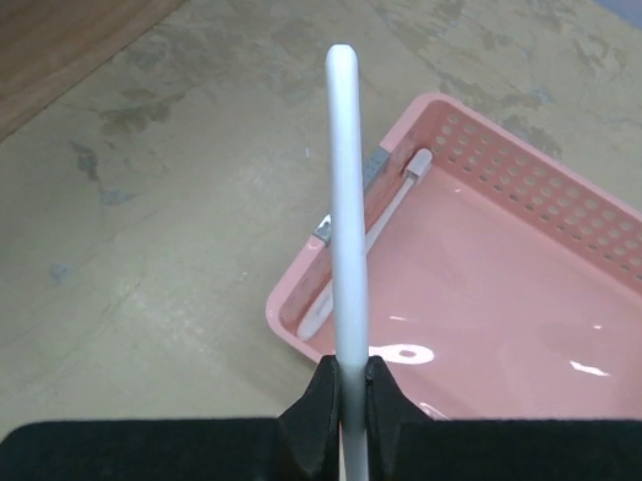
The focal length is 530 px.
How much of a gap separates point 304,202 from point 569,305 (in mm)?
231

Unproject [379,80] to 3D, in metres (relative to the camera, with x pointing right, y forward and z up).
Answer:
(0.054, 0.481, 0.147)

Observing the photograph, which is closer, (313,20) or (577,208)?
(577,208)

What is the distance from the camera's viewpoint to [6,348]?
1.308 ft

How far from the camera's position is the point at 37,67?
18.06 inches

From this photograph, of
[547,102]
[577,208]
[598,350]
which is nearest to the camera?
[577,208]

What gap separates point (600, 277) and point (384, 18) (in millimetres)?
309

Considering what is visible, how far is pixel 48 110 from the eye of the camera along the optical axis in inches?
18.12

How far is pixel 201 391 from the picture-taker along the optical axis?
15.45 inches

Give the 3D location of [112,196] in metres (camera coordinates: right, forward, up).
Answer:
(-0.166, 0.438, 0.035)

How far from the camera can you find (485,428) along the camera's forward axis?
0.033 metres

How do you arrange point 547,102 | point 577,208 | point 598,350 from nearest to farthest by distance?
point 577,208 → point 598,350 → point 547,102

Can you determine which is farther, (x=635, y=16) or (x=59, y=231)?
(x=635, y=16)

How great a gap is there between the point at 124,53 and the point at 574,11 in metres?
0.438

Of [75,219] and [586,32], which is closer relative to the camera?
[75,219]

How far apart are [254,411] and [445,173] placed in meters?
0.245

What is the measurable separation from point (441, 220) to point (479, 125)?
0.297 feet

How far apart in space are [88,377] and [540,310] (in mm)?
345

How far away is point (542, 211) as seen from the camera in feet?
1.345

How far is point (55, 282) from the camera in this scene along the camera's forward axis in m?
0.414

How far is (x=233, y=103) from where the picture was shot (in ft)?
1.534

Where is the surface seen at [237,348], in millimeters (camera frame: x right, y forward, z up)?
(-62, 403, -80)

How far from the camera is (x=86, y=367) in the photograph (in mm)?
396
